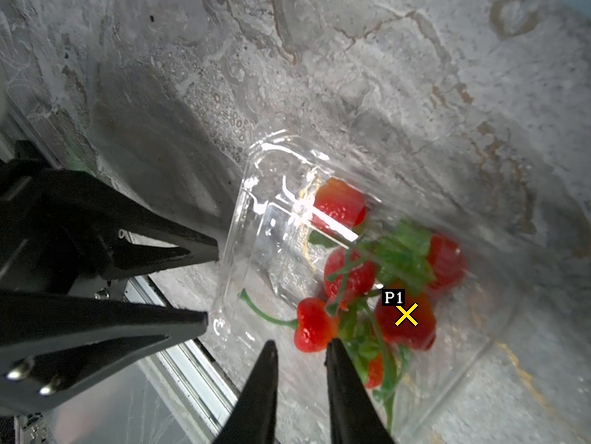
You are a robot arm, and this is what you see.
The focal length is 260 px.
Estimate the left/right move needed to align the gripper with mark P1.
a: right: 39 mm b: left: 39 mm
a
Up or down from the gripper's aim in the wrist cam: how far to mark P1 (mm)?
up: 6 mm
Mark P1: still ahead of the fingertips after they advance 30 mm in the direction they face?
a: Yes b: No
b
